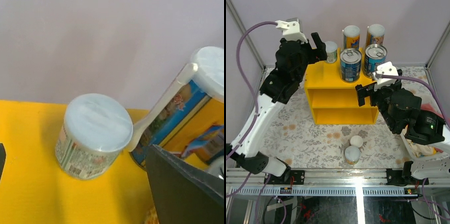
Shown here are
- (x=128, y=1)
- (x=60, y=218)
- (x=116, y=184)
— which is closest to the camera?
(x=60, y=218)

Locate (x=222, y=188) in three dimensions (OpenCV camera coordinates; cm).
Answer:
(3.5, 2.5, 8.8)

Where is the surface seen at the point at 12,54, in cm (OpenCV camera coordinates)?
(-21.9, -12.9, 55.0)

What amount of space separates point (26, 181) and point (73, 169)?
0.164 feet

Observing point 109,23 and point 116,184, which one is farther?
point 109,23

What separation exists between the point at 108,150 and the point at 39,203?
0.089 metres

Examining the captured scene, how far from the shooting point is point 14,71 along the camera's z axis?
59.0 centimetres

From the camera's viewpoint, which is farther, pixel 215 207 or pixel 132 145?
pixel 132 145

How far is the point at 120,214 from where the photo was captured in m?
0.271

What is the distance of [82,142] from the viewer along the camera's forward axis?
22.7 centimetres

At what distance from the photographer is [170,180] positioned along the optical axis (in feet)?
0.360

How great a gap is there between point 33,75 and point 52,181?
1.327 feet

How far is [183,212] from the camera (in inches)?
3.81

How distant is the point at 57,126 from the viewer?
310 mm

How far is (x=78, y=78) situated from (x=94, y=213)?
44.4 centimetres

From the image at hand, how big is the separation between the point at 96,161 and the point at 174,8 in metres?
0.434

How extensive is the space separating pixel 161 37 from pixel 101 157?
44.5cm

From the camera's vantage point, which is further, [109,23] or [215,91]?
[109,23]

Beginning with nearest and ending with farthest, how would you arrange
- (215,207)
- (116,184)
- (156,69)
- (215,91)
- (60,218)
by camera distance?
(215,207) < (215,91) < (60,218) < (116,184) < (156,69)

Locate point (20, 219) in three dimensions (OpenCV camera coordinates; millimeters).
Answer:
(-85, 101, 229)

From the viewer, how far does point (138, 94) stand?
0.762m

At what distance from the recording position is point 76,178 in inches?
10.80

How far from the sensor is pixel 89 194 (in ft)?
0.890
